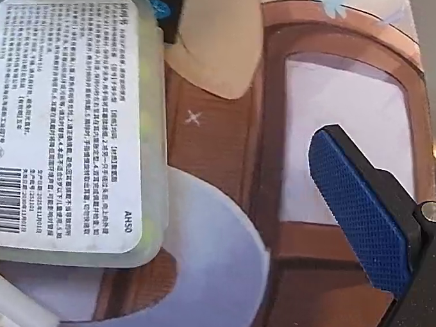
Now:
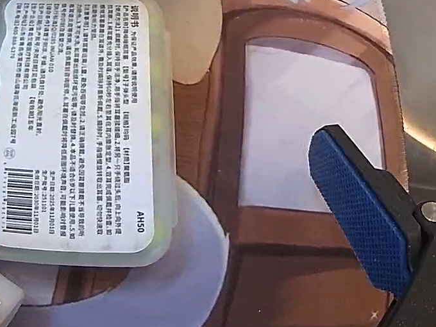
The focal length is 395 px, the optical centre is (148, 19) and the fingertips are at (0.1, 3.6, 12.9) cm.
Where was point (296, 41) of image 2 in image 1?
[335, 57]
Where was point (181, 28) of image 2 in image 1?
[221, 41]
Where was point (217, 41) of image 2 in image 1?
[258, 55]
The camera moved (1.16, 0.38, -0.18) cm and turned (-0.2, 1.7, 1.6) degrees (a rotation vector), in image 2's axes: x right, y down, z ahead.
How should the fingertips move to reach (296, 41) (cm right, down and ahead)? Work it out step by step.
Match in image 1: (335, 57)
Lens distortion: too large to triangulate
Estimated depth ~ 14.9 cm
Right of the camera ~ 5.9 cm
Down from the camera ~ 0.9 cm
From the fingertips = (right, down, depth) - fingertips = (5.9, 0.9, 14.9) - (0.1, 3.6, 12.9) = (5.8, -2.7, 2.0) cm
Would the fingertips close on that exact spot? no
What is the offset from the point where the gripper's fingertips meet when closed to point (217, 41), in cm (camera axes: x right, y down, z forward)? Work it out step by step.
Match in image 1: (258, 55)
Lens distortion: too large to triangulate
Estimated depth ~ 14.6 cm
Right of the camera = (x - centre x) * depth / focal length = (217 - 148) * 14.6 / 395 = 2.6 cm
Down from the camera = (y - centre y) * depth / focal length = (41 - 19) * 14.6 / 395 = 0.8 cm
From the fingertips = (right, down, depth) - fingertips = (2.6, 0.8, 14.6) - (0.1, 3.6, 12.9) = (2.5, -2.8, 1.7) cm
Would the fingertips close on that exact spot? no
